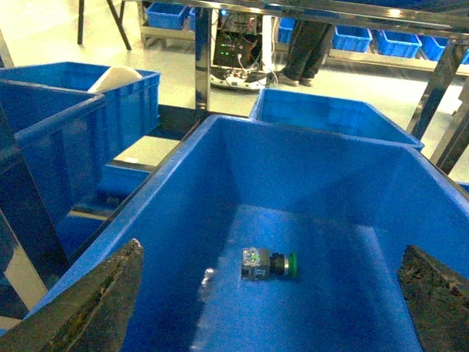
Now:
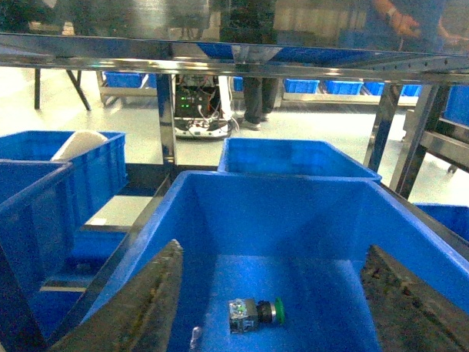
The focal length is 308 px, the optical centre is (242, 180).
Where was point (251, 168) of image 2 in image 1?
[284, 122]
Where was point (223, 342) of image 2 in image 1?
[233, 285]
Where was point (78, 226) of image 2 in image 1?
[107, 160]
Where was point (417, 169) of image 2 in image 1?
[464, 145]
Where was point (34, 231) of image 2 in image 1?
[65, 157]
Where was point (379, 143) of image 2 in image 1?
[426, 113]
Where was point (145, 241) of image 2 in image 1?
[165, 176]
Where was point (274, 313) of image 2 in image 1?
[286, 266]
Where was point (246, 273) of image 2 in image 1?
[264, 225]
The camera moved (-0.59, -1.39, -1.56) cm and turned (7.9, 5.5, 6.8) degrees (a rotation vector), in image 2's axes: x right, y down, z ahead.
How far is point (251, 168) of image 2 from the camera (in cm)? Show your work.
Match in image 1: (284, 122)
Lens distortion: small
Corrected for the turn = (284, 122) rotated by (-7.9, -5.5, -6.8) degrees = (249, 163)
Parallax in y = 163 - 168 = -5 px, too small to triangulate
Estimated depth ≈ 100.6 cm
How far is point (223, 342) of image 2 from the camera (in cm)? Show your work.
Match in image 1: (233, 285)
Lens distortion: small
Corrected for the turn = (233, 285) rotated by (-7.9, -5.5, -6.8) degrees = (218, 338)
Parallax in x = 218 - 223 = -5 px, too small to triangulate
Estimated depth ≈ 41.5 cm
